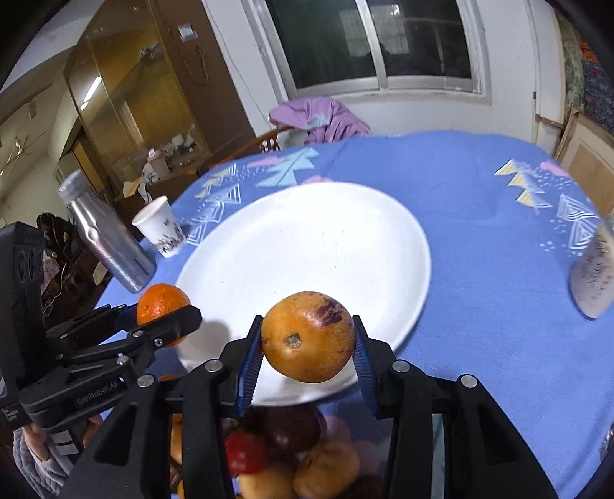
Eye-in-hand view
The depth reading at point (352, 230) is 253 millimetres.
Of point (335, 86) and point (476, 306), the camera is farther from point (335, 86).
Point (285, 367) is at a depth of 92 millimetres.
